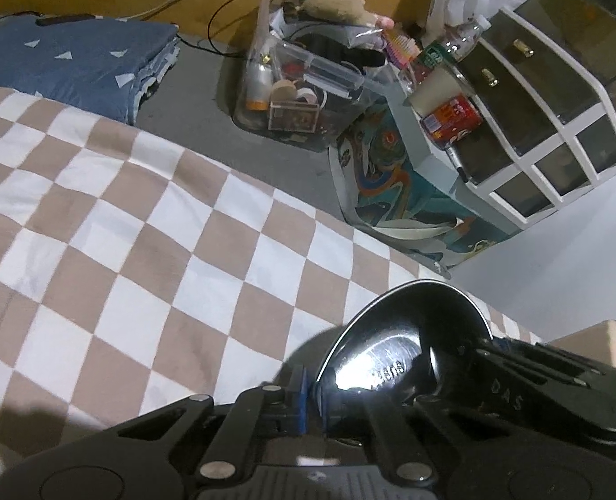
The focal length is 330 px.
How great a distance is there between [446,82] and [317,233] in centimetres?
39.6

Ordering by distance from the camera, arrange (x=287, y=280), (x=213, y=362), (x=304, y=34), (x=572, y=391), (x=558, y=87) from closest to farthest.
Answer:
(x=572, y=391)
(x=213, y=362)
(x=287, y=280)
(x=558, y=87)
(x=304, y=34)

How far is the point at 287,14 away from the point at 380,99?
284mm

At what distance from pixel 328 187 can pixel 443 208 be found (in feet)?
0.698

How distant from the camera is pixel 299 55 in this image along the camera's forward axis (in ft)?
1.523

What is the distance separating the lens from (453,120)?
1.491ft

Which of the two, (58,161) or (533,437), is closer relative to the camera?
(533,437)

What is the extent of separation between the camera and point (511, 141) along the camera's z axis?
42.1 cm

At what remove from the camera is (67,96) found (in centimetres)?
38.3

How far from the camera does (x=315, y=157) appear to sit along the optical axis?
650 mm

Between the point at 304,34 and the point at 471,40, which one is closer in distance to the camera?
the point at 471,40

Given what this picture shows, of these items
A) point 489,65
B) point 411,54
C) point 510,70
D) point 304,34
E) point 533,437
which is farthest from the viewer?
point 411,54

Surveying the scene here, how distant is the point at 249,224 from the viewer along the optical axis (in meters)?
0.230

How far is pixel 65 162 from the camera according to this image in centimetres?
18.2

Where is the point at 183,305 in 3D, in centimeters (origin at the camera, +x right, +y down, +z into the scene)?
(-7.2, 3.1, 18.0)

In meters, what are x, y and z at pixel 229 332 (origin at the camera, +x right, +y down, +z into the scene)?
(-0.046, 0.047, 0.186)

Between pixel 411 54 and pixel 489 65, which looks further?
pixel 411 54

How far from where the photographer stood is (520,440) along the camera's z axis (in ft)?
0.180

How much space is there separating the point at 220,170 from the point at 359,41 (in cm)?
50.2

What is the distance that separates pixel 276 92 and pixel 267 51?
3.14 inches

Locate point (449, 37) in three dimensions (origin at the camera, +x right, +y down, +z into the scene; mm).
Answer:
(262, -419, 501)

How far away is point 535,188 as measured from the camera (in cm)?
46.9

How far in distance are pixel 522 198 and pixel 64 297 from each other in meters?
0.631
